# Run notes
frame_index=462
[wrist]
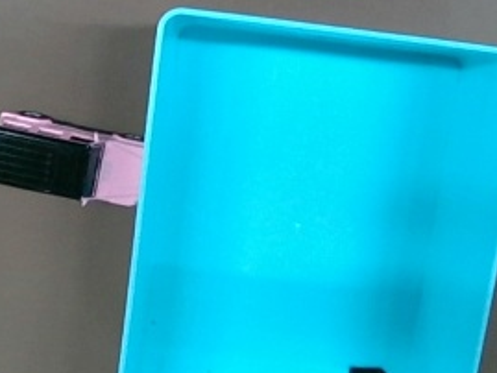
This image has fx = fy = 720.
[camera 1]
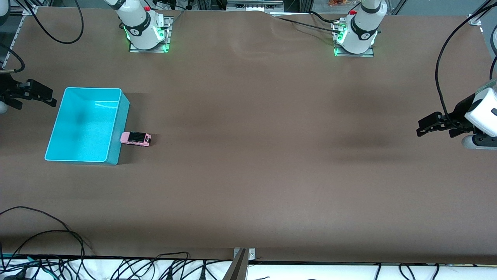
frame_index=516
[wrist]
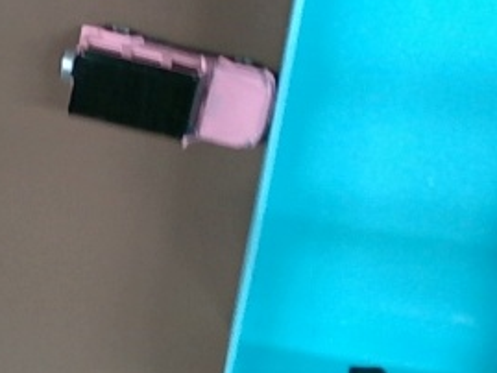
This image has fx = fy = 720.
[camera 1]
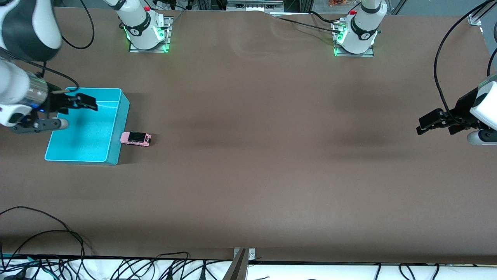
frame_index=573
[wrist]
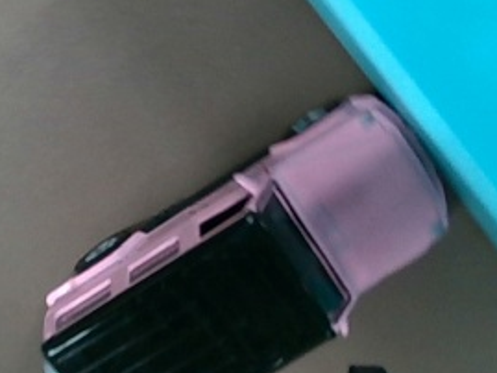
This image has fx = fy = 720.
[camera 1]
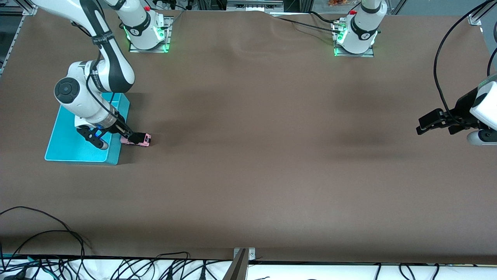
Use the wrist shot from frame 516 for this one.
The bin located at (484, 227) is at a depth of 50.0 centimeters.
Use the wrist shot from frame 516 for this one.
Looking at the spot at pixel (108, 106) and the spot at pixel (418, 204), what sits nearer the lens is the spot at pixel (108, 106).
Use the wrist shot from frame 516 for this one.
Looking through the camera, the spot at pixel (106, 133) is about 47.2 centimeters away.
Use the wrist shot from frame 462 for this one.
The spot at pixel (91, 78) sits 54.8 centimeters from the camera.
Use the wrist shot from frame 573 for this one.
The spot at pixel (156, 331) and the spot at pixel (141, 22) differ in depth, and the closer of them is the spot at pixel (156, 331).
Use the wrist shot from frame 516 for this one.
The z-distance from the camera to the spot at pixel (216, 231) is 50.0 centimeters.
